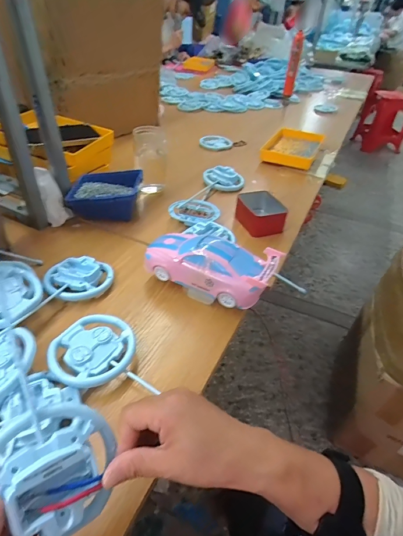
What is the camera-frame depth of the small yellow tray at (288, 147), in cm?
92.9
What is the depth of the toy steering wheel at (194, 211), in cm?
67.2
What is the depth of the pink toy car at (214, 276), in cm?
49.9
